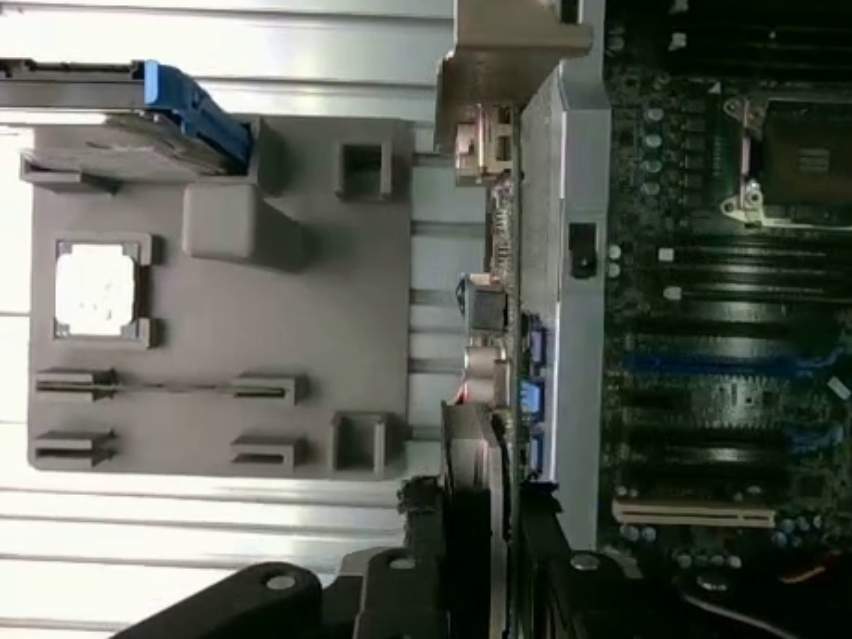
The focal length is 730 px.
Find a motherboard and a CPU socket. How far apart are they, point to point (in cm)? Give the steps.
Motherboard: at (821, 263), depth ≈ 40.2 cm
CPU socket: at (814, 147), depth ≈ 40.2 cm
Difference in the image plane ≈ 6.5 cm
Depth difference = 40.2 - 40.2 = 0.0 cm
Straight-line distance = √(difference in the image plane² + depth difference²) = √(6.5² + 0.0²) = 6.5 cm
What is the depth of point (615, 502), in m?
0.396
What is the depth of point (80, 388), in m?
0.387
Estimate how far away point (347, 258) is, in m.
0.418
